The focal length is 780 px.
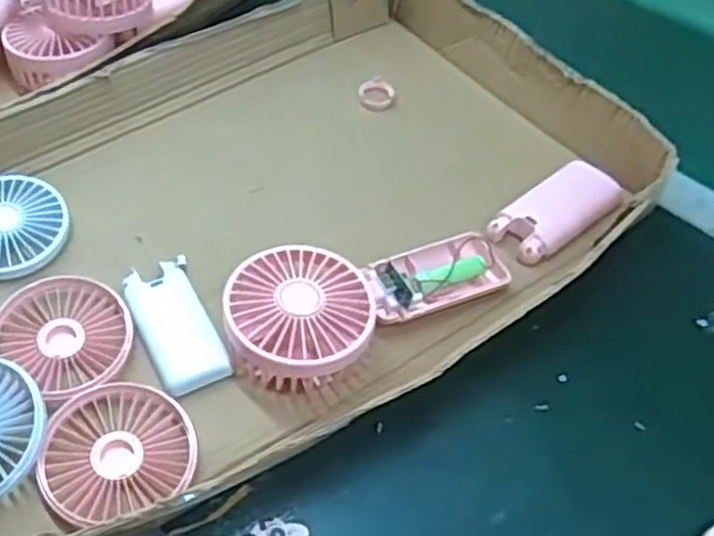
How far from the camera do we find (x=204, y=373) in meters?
0.46

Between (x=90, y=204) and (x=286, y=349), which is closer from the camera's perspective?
(x=286, y=349)

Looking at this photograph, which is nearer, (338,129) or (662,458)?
(662,458)

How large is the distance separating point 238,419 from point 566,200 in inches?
10.58

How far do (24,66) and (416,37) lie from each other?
1.052ft

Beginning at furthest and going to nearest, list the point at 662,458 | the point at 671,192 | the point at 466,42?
the point at 466,42 → the point at 671,192 → the point at 662,458

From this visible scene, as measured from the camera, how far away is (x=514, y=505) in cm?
44.3

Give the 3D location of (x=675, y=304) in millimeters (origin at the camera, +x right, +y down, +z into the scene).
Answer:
(195, 25, 545)

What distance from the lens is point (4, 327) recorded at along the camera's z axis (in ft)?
1.50

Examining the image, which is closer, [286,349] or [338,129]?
[286,349]

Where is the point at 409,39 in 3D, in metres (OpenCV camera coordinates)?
(0.037, -0.188, 0.679)

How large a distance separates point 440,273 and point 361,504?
0.506 ft

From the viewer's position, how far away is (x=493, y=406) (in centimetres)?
48.4

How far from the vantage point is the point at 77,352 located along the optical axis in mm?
458

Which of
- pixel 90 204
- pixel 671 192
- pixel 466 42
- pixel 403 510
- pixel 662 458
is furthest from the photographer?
pixel 466 42

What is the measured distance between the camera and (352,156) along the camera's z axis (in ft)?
1.94

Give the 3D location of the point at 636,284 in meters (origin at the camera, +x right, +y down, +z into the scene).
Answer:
(0.173, 0.013, 0.548)

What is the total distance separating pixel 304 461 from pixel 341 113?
29.0cm

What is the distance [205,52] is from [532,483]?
394mm

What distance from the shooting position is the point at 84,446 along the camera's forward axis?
0.42 metres

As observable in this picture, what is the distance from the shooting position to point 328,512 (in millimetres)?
423

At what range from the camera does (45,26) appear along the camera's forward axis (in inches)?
23.34

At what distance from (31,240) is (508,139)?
1.159ft
